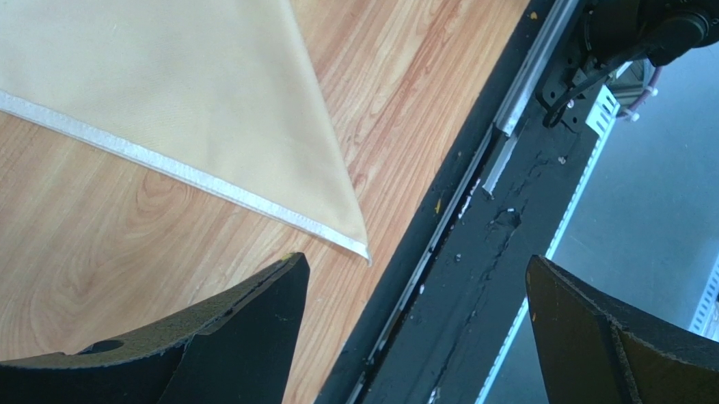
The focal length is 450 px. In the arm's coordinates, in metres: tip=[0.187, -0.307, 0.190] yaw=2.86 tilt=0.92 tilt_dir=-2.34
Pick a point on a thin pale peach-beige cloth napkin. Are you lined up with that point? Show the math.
Thin pale peach-beige cloth napkin: pixel (140, 55)
Where the gripper would land if it went straight down: (279, 216)
Error right in the image ≈ -0.078 m
Error up in the image ≈ 0.097 m
Image right, in the arm's axes = (cos(yaw), sin(yaw)) = (cos(2.86), sin(2.86)) = (-0.961, 0.278)
Image up, in the arm's axes = (-sin(yaw), cos(yaw)) = (-0.278, -0.961)
Move = error right × image right + error up × image up = -0.078 × (-0.961, 0.278) + 0.097 × (-0.278, -0.961) = (0.048, -0.115) m
Goal = tip + move = (0.187, -0.307) + (0.048, -0.115) = (0.235, -0.422) m
Distance to move = √(0.048² + (-0.115)²) = 0.125 m
Lined up (within 0.02 m)? 0.125 ≥ 0.02, so no
